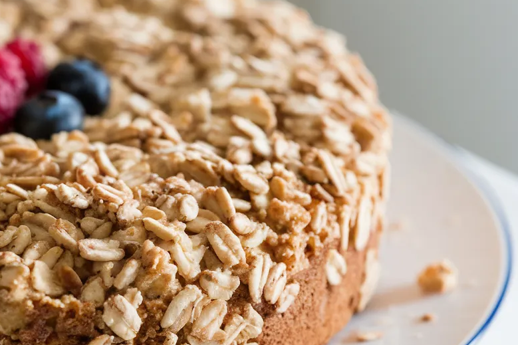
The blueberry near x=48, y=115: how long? Somewhere around 1.6 cm.
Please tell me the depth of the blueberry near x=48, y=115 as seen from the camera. The depth is 33.7 cm.
